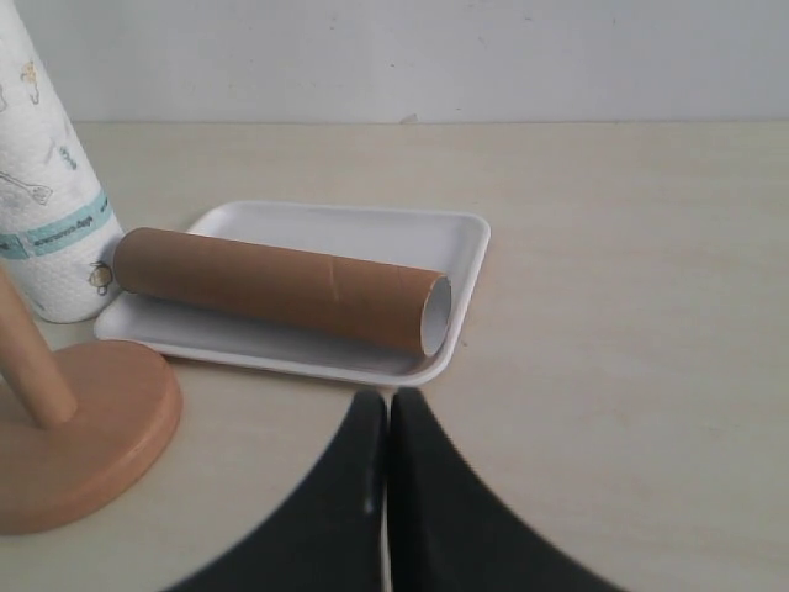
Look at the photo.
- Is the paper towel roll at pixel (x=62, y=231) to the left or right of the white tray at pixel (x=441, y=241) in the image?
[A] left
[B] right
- [A]
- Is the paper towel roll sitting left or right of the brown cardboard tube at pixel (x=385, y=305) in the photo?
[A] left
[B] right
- [A]
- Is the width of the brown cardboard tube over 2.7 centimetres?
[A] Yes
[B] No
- [A]
